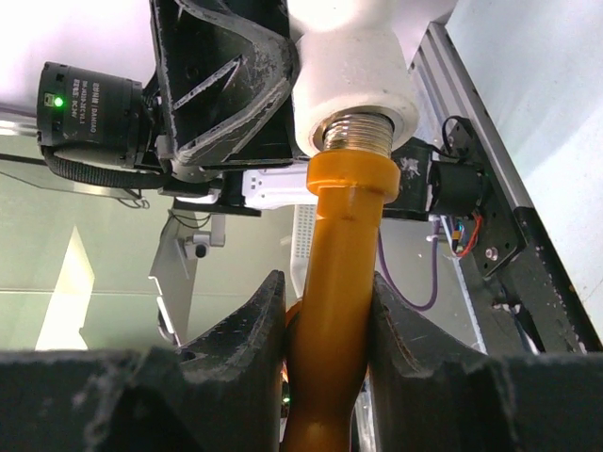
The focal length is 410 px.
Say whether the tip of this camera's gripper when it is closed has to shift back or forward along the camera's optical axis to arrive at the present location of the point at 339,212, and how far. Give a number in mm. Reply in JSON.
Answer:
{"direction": "back", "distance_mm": 39}

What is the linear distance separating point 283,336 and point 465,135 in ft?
1.46

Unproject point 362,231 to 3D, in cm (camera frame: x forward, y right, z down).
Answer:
(11.0, 1.7, 0.1)

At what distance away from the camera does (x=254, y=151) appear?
7.76 inches

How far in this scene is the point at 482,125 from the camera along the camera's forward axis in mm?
470

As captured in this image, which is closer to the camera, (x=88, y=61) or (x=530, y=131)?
(x=530, y=131)

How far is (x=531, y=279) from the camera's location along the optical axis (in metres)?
0.37

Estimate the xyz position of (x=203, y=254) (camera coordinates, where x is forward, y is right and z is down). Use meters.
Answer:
(0.882, -0.208, 0.061)

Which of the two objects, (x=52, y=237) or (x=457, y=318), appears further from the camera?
(x=52, y=237)

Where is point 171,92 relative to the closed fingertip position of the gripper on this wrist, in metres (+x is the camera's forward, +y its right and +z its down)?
(0.025, -0.064, -0.074)

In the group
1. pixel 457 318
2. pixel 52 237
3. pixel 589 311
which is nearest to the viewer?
pixel 589 311

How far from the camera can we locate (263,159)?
200 millimetres

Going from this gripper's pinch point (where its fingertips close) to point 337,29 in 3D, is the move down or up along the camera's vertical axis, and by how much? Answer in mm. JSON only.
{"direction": "up", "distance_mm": 74}

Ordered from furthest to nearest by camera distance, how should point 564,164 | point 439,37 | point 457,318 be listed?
point 439,37 > point 457,318 > point 564,164

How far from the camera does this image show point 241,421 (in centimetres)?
6.7

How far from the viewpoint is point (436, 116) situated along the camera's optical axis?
0.57 metres

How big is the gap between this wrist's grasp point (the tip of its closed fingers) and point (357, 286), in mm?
41

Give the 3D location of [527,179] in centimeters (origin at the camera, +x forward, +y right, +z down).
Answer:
(39.3, 22.8, -4.7)

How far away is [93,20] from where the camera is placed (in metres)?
0.60

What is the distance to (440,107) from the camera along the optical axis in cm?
56.9

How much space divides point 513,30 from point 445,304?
33.4cm

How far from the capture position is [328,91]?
0.11 metres

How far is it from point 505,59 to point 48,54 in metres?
0.66

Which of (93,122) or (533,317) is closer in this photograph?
(93,122)

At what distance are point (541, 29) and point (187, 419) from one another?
47.3 centimetres

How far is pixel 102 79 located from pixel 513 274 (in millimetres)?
393

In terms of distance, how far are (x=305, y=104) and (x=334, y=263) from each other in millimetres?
46
